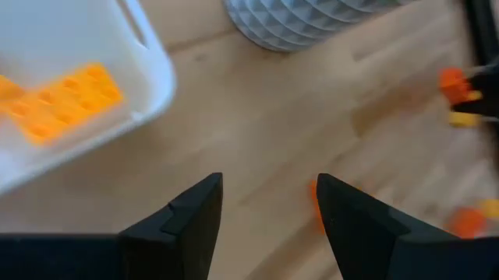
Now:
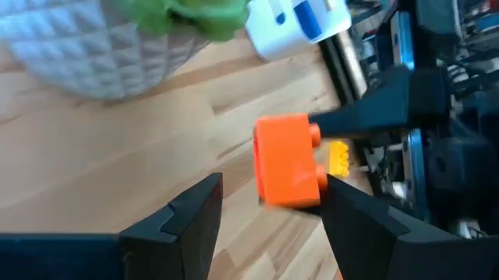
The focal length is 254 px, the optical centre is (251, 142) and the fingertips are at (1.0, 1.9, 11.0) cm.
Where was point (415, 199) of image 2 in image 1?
out of view
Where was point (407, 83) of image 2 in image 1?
out of view
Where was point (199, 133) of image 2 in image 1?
[343, 79]
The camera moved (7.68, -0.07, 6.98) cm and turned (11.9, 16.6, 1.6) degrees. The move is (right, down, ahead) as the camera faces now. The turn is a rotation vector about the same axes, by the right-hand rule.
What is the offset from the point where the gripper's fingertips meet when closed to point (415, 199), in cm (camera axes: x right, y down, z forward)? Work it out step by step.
Match in image 1: out of view, so can't triangulate
Depth by eye ~ 13.5 cm
Right of the camera = (x - centre x) * depth / focal length = (415 - 251) * 13.5 / 254 = 8.7 cm
Down from the camera = (y - centre y) * depth / focal length = (199 - 142) * 13.5 / 254 = 3.0 cm
From the fingertips = (right, down, depth) - fingertips = (8.7, 3.0, 13.5) - (1.0, 1.9, 11.0) = (7.7, 1.1, 2.5) cm
Between the fingers? no
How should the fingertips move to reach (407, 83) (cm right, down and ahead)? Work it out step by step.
Match in image 1: out of view, so can't triangulate
Depth by eye ~ 12.3 cm
Right of the camera ~ 7.7 cm
Down from the camera ~ -2.9 cm
From the fingertips = (right, down, depth) - fingertips = (7.7, -2.9, 12.3) - (1.0, 1.9, 11.0) = (6.7, -4.8, 1.3) cm
Between the fingers? no
